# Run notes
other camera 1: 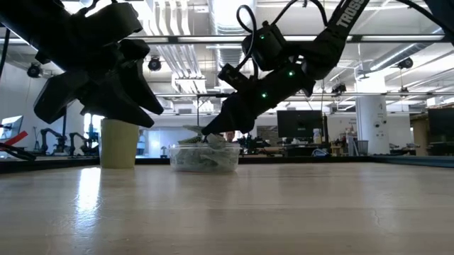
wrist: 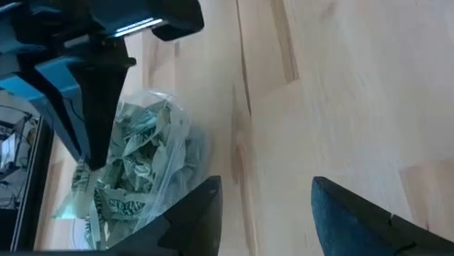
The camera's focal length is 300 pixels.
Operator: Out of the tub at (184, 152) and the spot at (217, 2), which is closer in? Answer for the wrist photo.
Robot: the tub at (184, 152)
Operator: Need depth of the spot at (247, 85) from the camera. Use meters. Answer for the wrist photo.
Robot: 0.240 metres
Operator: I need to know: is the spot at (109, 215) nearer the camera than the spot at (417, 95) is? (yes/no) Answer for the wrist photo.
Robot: no
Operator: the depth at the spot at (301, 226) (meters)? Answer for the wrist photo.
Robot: 0.176 metres
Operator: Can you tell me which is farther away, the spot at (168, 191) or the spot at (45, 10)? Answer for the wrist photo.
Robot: the spot at (168, 191)
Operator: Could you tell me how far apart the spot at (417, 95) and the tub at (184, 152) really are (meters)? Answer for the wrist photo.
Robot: 0.156 metres
